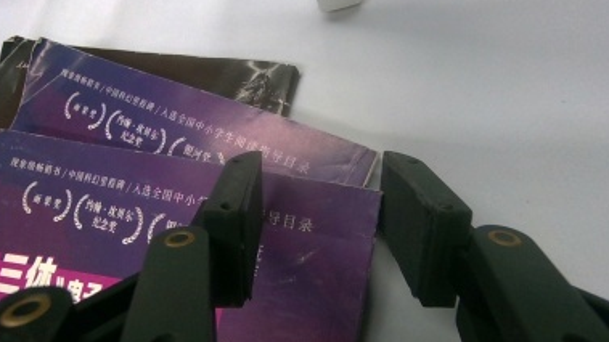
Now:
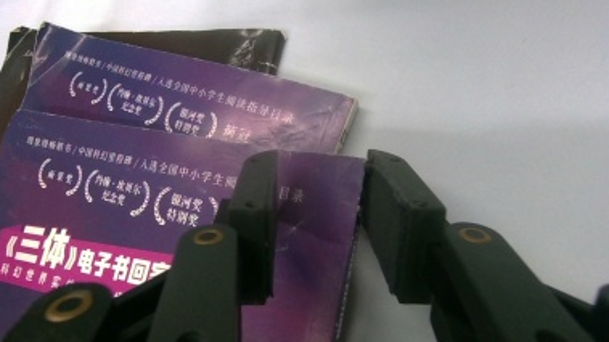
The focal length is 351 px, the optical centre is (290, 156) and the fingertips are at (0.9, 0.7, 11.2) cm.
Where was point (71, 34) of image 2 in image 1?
[70, 52]
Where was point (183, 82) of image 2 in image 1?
[189, 116]
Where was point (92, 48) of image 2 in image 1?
[91, 69]
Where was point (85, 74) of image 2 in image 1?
[83, 96]
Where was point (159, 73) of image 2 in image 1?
[163, 102]
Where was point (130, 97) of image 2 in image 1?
[131, 126]
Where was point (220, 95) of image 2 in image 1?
[229, 134]
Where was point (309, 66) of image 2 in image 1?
[326, 109]
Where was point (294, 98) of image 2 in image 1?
[310, 145]
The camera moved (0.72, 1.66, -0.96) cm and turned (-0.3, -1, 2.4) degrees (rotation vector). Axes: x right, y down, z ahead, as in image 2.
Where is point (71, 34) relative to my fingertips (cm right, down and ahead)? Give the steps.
In image 1: (70, 52)
Lens distortion: small
Corrected for the turn = (70, 52) rotated by (0.3, 1, -2.4) degrees = (74, 60)
Shift in y = 60 - 34 = 26 px
Pixels from centre = 60 - 156 = -96 px
Depth = (focal length * move down - pixels from centre * move ahead) / shift = (351 * 1.66 - (-96) * (-0.96)) / 26 = (582.66 - 92.16) / 26 = 490.5 / 26 = 18.9 cm
Right of the camera: about -11.9 cm
Down from the camera: about -6.7 cm
From the fingertips = (right, down, depth) - fingertips = (-11.9, -6.7, 18.9) - (0.9, 0.7, 11.2) = (-12.8, -7.4, 7.7) cm
Would closing now pinch that exact spot? no
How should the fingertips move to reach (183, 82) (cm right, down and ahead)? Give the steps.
In image 1: (189, 116)
Lens distortion: small
Corrected for the turn = (189, 116) rotated by (0.3, 1, -2.4) degrees = (194, 118)
Shift in y = 118 - 82 = 36 px
Pixels from centre = 118 - 156 = -38 px
Depth = (focal length * move down - pixels from centre * move ahead) / shift = (351 * 1.66 - (-38) * (-0.96)) / 36 = (582.66 - 36.48) / 36 = 546.18 / 36 = 15.2 cm
Right of the camera = (x - centre x) * depth / focal length = (183 - 290) * 15.2 / 351 = -4.6 cm
Down from the camera = (y - centre y) * depth / focal length = (82 - 156) * 15.2 / 351 = -3.2 cm
From the fingertips = (right, down, depth) - fingertips = (-4.6, -3.2, 15.2) - (0.9, 0.7, 11.2) = (-5.5, -3.9, 4.0) cm
Would closing now pinch that exact spot? no
